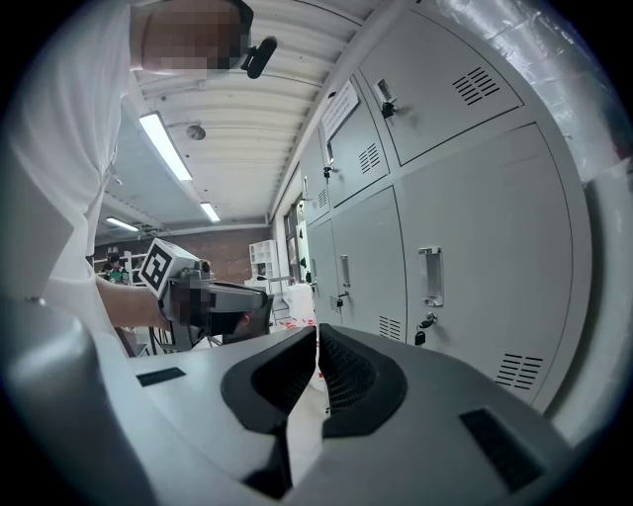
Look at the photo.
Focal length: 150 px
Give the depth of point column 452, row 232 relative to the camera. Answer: Around 195 millimeters
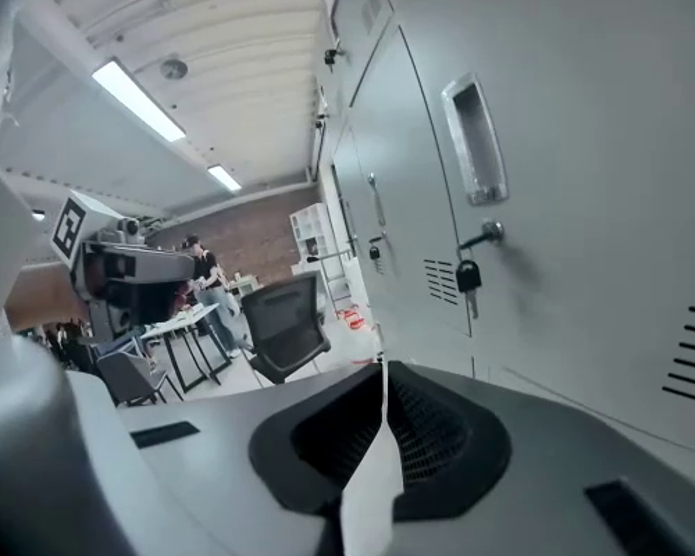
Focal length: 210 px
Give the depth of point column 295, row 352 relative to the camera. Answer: Around 1347 millimeters
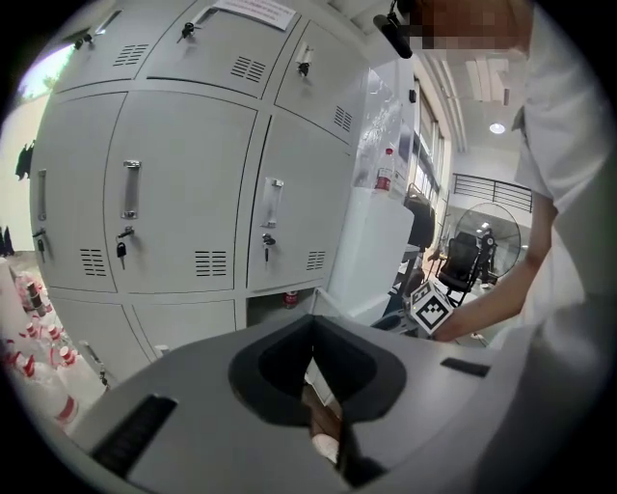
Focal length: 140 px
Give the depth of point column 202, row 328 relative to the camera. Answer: Around 310 millimeters
